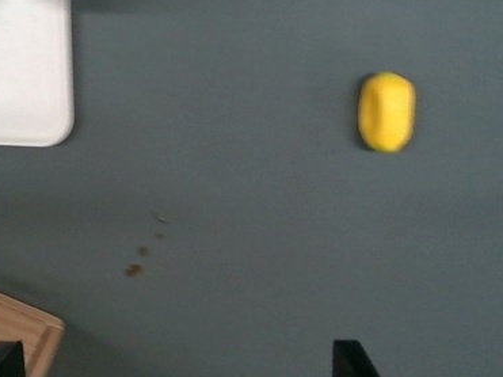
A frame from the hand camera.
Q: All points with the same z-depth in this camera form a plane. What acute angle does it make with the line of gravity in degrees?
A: 69
